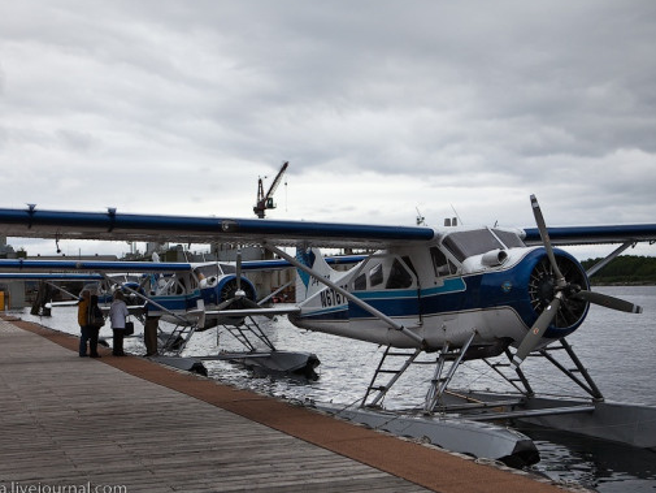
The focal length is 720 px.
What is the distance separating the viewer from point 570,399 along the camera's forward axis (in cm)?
939

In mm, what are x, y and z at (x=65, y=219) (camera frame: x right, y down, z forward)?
(-2965, -308, 8074)

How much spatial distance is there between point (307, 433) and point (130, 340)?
25752mm

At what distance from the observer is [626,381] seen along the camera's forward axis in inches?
650

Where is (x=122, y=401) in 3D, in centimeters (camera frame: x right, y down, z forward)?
(-243, 183, 848)

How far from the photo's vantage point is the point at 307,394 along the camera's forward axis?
13.9 meters

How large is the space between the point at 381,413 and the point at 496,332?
1.66m

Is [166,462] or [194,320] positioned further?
[194,320]

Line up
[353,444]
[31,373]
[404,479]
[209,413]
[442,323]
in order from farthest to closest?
[31,373], [442,323], [209,413], [353,444], [404,479]

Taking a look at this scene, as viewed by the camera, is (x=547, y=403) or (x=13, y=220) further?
(x=547, y=403)

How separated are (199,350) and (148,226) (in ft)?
55.7

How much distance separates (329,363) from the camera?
20168 millimetres

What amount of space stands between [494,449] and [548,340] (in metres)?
1.81

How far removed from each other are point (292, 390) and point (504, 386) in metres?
4.34

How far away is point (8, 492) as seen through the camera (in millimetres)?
4417

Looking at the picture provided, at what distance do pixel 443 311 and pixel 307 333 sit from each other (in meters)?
32.6

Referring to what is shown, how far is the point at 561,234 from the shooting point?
10.8 metres

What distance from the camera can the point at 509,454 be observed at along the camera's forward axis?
6339mm

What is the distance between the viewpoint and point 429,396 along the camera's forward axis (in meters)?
8.41

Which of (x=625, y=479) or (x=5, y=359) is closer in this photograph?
(x=625, y=479)

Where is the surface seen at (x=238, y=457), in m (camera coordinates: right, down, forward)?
(-0.67, 1.58, 5.40)

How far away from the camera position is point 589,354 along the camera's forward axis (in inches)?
907

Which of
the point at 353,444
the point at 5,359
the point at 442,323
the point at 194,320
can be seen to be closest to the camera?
the point at 353,444
